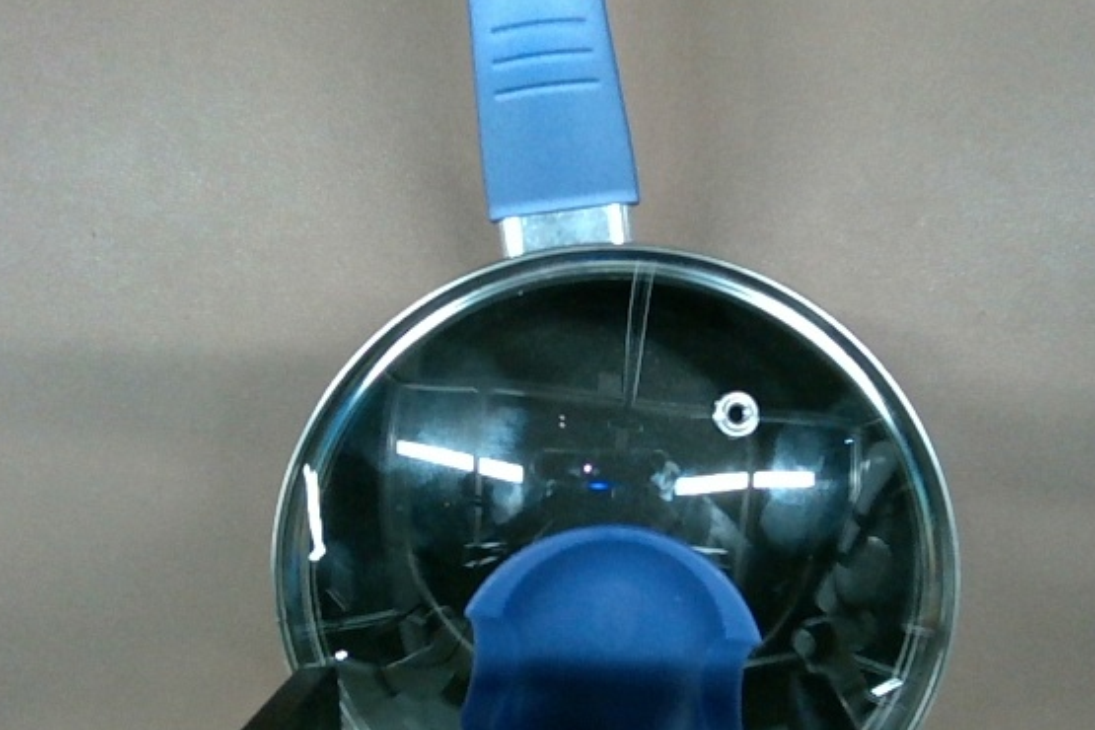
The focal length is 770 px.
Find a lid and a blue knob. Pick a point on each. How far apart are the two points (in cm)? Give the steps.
Lid: at (657, 393), depth ≈ 18.9 cm
Blue knob: at (614, 636), depth ≈ 14.4 cm
Difference across the image ≈ 4.9 cm
Depth difference = 18.9 − 14.4 = 4.5 cm
Distance = √(difference across the image² + depth difference²) = √(4.9² + 4.5²) = 6.7 cm
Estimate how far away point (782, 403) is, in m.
0.19
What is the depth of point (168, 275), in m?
0.27
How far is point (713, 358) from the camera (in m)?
0.19
